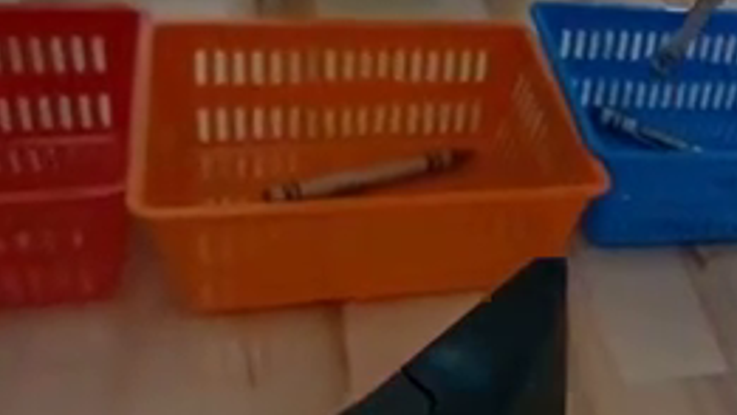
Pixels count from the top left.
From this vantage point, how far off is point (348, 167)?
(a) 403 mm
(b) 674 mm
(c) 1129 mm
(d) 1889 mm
(a) 403 mm
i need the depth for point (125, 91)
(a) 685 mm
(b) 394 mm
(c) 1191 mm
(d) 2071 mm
(b) 394 mm
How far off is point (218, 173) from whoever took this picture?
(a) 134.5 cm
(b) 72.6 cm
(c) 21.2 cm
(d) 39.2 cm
(d) 39.2 cm
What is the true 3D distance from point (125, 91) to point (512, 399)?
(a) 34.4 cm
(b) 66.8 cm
(a) 34.4 cm
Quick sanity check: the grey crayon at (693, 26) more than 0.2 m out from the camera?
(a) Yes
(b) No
(a) Yes
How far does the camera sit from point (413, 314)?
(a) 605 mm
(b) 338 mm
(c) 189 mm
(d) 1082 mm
(b) 338 mm
